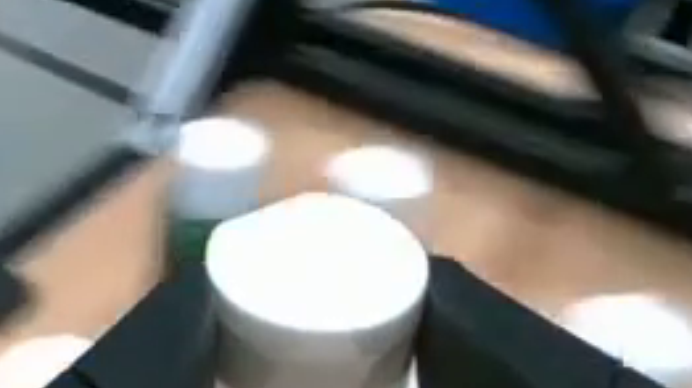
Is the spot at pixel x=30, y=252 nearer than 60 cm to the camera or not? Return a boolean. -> true
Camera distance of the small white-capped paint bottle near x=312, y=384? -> 9.7 cm
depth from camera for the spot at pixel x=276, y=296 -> 9.7 cm
